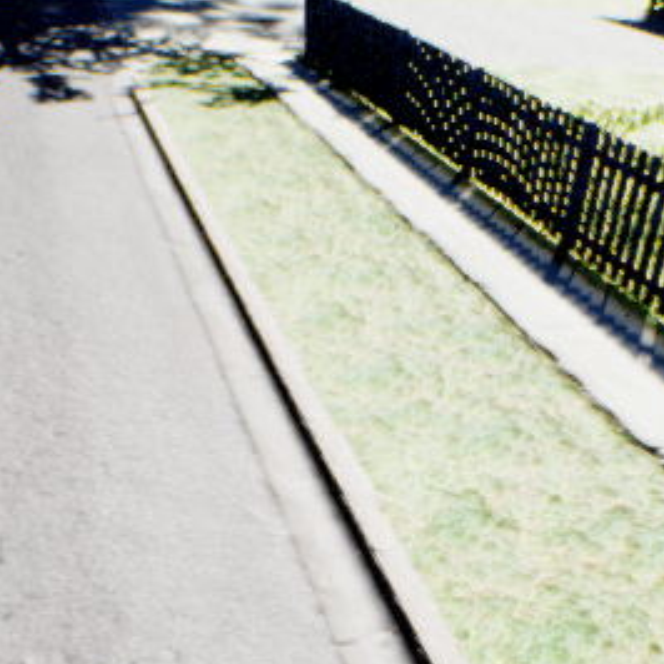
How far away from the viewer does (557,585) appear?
3958 millimetres

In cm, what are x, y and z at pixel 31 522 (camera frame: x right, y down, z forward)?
(-164, 108, 447)

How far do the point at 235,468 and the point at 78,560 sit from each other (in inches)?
44.5

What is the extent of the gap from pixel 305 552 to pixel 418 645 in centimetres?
92

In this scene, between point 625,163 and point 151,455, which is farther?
point 625,163

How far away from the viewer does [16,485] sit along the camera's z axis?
477 cm

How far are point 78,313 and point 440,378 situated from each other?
9.83 ft

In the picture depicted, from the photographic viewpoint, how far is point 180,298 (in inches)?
281

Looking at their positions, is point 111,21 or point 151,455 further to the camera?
point 111,21

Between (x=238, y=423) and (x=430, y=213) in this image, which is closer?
(x=238, y=423)

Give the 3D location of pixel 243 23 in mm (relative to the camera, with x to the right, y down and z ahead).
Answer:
(-1900, -6878, 20325)

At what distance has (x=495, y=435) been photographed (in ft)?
17.1

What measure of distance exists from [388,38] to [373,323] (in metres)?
7.44

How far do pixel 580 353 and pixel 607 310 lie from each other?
3.14 ft

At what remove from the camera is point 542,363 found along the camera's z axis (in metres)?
6.15

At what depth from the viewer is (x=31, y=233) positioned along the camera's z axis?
8.24 meters

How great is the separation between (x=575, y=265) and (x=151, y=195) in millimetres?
4672

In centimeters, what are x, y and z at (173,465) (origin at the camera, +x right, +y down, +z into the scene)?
(-96, 85, 500)

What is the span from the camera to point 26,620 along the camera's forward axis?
383 cm

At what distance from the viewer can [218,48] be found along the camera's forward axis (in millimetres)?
17043

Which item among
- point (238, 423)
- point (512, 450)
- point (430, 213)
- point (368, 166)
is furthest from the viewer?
point (368, 166)

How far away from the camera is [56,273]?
7.45 metres

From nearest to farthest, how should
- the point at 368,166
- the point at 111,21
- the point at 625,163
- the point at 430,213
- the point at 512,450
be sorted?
1. the point at 512,450
2. the point at 625,163
3. the point at 430,213
4. the point at 368,166
5. the point at 111,21
